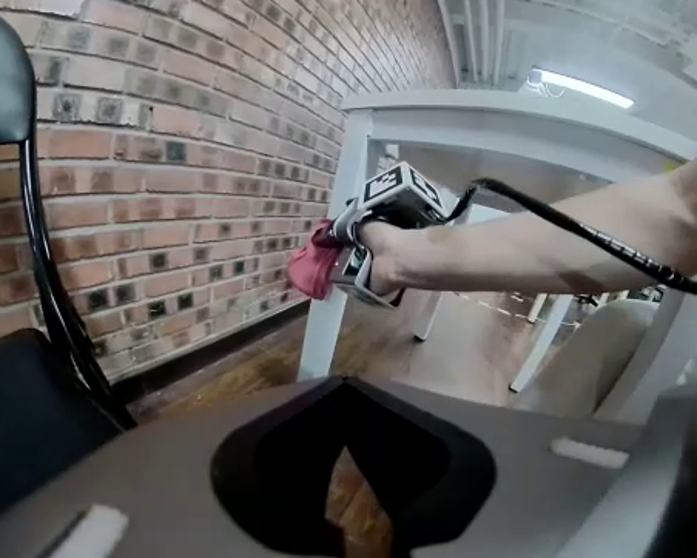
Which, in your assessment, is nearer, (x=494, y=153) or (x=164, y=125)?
(x=494, y=153)

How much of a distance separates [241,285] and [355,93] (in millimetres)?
864

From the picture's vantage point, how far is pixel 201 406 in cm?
52.2

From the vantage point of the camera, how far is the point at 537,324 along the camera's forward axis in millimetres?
1665

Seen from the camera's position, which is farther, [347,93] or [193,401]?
[347,93]

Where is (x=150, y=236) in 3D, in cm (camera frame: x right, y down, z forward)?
(-41.4, -8.4, 39.4)

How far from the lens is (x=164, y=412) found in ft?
1.52

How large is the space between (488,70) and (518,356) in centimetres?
308.2

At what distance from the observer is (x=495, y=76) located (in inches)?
77.95

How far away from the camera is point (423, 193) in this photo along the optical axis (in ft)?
0.74

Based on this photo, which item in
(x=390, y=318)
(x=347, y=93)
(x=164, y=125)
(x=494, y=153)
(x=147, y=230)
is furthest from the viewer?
(x=390, y=318)

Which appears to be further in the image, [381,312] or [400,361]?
[381,312]

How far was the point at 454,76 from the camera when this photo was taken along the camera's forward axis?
2033mm

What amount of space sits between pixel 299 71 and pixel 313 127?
185 millimetres

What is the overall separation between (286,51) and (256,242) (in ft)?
1.85

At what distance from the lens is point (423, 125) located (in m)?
0.27

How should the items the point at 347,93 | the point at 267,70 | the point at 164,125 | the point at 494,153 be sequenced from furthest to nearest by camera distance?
the point at 347,93 > the point at 267,70 > the point at 164,125 > the point at 494,153

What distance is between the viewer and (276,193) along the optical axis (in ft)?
2.19

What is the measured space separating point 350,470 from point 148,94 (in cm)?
90.5

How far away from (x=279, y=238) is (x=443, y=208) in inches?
24.37

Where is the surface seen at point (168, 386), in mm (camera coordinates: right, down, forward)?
(-503, 311, 533)

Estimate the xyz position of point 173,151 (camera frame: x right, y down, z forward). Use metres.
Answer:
(-0.358, -0.258, 0.369)

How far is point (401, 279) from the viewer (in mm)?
219
